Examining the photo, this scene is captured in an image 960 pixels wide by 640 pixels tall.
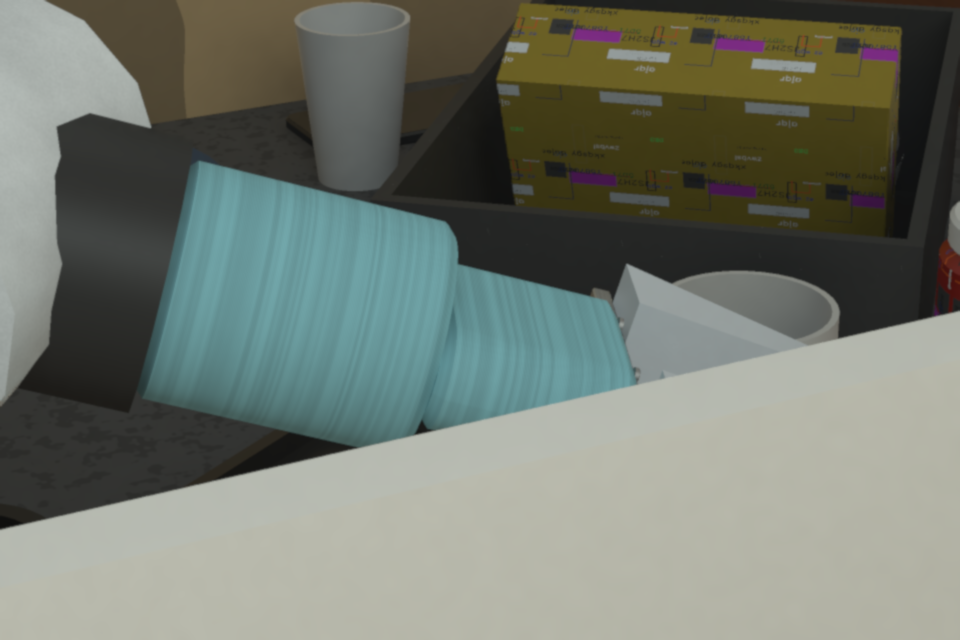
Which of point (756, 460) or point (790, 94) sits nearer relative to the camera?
point (756, 460)

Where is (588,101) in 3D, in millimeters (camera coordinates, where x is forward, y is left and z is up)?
(1135, -56, 113)

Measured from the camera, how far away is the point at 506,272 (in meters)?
1.045

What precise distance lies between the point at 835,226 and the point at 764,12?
0.228 meters

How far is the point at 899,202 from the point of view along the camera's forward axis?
4.438ft

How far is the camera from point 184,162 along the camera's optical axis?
1.981ft

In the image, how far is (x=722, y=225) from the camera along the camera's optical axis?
1013mm

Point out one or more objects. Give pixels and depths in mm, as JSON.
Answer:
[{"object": "box", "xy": [703, 117], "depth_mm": 1125}]

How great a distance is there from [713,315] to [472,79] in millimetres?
546

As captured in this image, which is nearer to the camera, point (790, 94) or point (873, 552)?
point (873, 552)

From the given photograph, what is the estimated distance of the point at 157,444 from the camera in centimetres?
107.9

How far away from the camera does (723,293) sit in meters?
0.990

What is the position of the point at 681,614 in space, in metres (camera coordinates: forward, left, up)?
(0.459, -0.042, -0.062)

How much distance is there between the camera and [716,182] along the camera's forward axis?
1160mm

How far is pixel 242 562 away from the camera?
1.334 feet

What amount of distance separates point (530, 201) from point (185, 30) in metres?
0.388

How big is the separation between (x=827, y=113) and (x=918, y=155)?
0.272 metres

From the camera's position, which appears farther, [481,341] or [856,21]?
[856,21]
